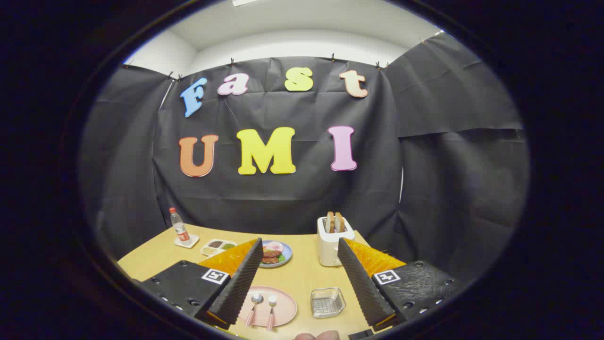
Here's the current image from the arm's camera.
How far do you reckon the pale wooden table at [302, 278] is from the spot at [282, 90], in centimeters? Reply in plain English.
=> It comes to 111.1 cm.
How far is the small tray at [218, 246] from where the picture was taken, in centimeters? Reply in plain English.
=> I'd estimate 52.5 cm.
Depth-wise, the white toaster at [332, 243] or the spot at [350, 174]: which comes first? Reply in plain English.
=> The white toaster at [332, 243] is closer.
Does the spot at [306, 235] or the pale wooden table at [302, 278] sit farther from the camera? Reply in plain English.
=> The spot at [306, 235] is further.
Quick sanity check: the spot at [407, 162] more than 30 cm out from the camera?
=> Yes
